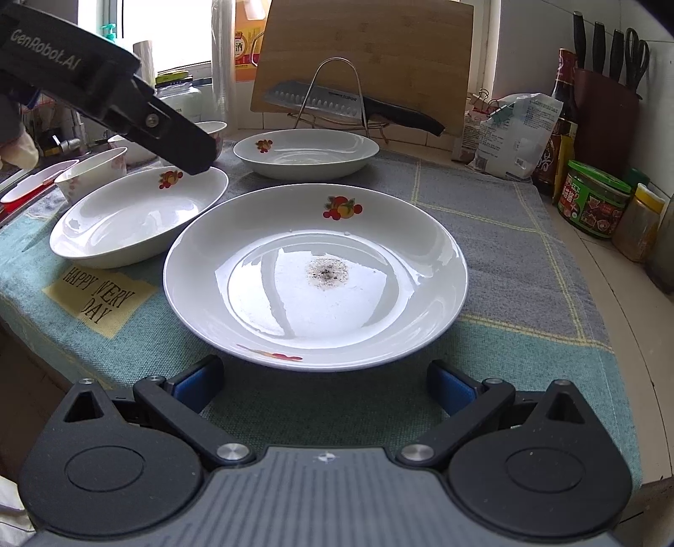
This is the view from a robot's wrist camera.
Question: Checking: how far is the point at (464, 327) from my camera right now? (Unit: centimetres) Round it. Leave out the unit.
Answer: 18

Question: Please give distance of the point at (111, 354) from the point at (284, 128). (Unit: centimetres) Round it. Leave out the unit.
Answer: 55

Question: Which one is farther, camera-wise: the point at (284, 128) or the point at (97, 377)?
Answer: point at (284, 128)

